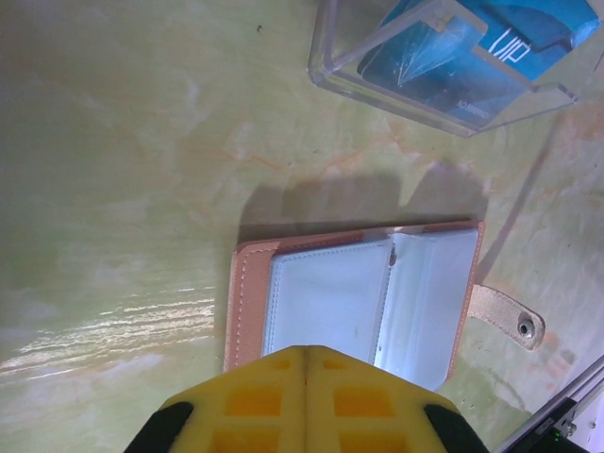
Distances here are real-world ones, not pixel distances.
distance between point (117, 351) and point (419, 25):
13.5 centimeters
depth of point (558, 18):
13.2 centimeters
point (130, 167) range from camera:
9.8 centimeters
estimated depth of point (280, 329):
13.3 centimeters
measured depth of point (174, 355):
12.0 centimeters
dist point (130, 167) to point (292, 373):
6.7 centimeters
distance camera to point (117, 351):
10.9 centimeters
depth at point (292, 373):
7.5 centimeters
